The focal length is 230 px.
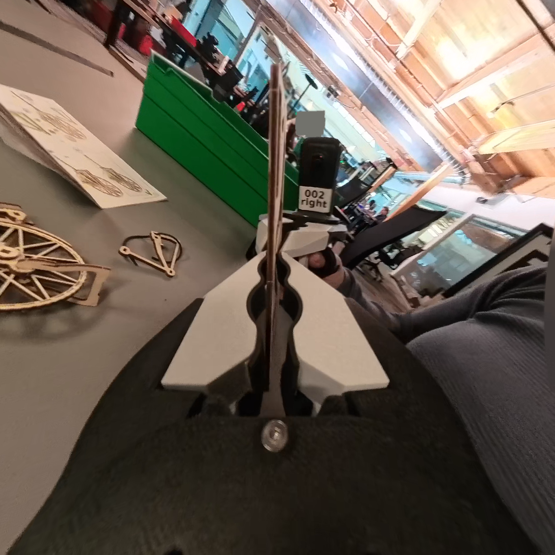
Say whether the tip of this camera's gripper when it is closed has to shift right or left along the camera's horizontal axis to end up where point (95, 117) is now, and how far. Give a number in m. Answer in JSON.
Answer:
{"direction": "left", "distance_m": 0.239}

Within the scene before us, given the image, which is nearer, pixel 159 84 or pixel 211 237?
pixel 211 237

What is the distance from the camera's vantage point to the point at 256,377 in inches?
2.82

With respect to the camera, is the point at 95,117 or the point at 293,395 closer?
the point at 293,395

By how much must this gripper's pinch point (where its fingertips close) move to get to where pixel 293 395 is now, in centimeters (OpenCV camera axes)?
(1.4, 11.6, 4.6)

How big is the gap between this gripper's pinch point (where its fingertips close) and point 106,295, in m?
0.118

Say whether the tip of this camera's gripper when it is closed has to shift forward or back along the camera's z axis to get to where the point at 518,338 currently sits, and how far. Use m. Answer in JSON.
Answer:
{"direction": "forward", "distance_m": 0.068}

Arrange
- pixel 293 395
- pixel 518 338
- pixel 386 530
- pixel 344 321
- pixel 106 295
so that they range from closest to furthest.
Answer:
pixel 386 530
pixel 344 321
pixel 106 295
pixel 293 395
pixel 518 338

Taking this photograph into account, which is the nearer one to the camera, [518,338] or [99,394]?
[99,394]

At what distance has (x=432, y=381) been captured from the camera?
0.215 ft

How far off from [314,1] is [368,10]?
101.8 cm

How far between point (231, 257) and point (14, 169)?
0.192 metres

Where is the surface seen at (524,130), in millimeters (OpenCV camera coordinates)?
(3991, -2370, 3762)

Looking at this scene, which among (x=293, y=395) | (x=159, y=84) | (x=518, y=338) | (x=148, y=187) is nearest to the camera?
(x=293, y=395)

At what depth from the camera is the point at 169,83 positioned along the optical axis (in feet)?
1.064

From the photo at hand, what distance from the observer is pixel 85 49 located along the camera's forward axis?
1.501 feet

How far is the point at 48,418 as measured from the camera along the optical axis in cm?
10.2

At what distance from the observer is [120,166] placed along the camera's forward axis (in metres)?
0.266

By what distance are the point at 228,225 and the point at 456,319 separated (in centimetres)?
35.0

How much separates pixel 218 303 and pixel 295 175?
1.679ft

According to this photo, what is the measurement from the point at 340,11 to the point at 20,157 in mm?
6762

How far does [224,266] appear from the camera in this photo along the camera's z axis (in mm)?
270

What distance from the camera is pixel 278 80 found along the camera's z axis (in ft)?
0.272

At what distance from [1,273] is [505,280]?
0.457 meters

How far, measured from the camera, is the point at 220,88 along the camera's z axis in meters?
3.879

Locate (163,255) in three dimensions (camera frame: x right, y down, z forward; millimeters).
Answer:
(-106, -20, 216)

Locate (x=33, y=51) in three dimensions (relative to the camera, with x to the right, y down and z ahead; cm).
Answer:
(-32.7, -30.2, 31.2)
